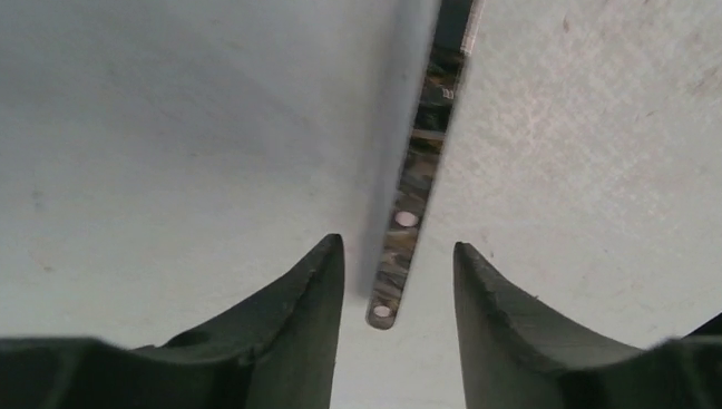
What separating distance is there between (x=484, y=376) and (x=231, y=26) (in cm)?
12.2

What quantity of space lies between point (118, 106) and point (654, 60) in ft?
0.58

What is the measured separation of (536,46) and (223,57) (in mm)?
100

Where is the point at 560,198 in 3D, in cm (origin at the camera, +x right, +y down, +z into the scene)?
(7.7, -0.2, 17.8)

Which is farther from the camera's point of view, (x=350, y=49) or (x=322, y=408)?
(x=350, y=49)

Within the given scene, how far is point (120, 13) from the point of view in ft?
0.48

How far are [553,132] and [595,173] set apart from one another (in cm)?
2.6

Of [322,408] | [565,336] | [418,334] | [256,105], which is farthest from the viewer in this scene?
[418,334]

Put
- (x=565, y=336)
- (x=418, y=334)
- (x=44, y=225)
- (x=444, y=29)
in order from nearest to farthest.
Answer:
(x=565, y=336) → (x=444, y=29) → (x=44, y=225) → (x=418, y=334)

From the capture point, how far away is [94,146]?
0.17 m

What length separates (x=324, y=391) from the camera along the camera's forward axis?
0.11m

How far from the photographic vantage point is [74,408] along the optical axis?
3.4 cm

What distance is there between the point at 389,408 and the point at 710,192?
0.587 feet

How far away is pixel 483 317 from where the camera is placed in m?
0.09

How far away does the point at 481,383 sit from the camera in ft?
0.30

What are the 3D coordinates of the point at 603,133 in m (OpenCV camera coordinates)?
(0.087, -0.025, 0.164)

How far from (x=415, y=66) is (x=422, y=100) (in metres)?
0.01

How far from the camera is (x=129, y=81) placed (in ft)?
0.52

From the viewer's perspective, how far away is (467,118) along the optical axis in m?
0.16

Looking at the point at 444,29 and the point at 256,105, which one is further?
the point at 256,105

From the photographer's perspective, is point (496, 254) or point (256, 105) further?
point (496, 254)

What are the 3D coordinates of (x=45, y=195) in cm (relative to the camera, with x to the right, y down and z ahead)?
(-11.3, -0.3, 18.2)

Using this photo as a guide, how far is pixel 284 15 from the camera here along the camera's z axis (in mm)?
146
